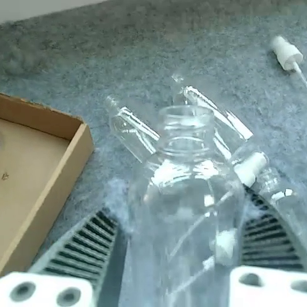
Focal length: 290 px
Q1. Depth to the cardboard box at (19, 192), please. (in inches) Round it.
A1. 11 inches

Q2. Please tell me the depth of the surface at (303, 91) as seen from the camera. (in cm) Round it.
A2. 35 centimeters

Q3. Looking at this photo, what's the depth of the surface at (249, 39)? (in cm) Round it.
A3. 40 centimeters

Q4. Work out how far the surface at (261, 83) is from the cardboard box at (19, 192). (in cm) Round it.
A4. 30 centimeters

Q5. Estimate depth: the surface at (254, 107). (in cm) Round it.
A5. 34 centimeters

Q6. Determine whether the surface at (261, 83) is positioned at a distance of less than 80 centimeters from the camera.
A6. yes

